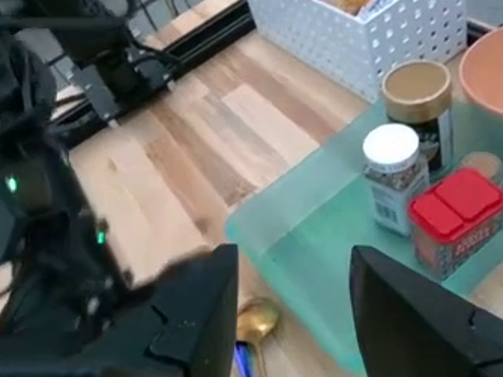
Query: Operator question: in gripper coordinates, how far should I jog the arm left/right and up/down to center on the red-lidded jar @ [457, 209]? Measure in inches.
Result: right by 5.8, then down by 3.8
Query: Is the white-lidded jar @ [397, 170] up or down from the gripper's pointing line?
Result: down
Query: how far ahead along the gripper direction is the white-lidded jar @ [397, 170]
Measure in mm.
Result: 281
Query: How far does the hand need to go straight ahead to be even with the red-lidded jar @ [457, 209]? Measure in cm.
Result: 24.8
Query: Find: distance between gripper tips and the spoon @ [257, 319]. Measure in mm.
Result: 360
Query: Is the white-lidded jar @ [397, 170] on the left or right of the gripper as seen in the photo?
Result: right
